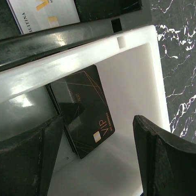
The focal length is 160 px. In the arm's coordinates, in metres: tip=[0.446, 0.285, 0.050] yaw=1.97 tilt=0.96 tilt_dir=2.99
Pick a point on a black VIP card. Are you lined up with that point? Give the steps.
Black VIP card: at (84, 110)
Spot straight below the gripper: (85, 113)
Offset right in the picture ≈ -0.002 m
Offset up in the picture ≈ 0.004 m
Picture right, in the arm's axes = (cos(yaw), sin(yaw)) = (cos(1.97), sin(1.97)) = (-0.389, 0.921)
Picture up, in the arm's axes = (-sin(yaw), cos(yaw)) = (-0.921, -0.389)
Move = offset right × picture right + offset up × picture up = -0.002 × (-0.389, 0.921) + 0.004 × (-0.921, -0.389) = (-0.003, -0.003) m
Goal = tip + move = (0.446, 0.285) + (-0.003, -0.003) = (0.443, 0.282) m
Length of the move = √((-0.003)² + (-0.003)²) = 0.004 m
Lined up (within 0.02 m)? 0.004 < 0.02, so yes
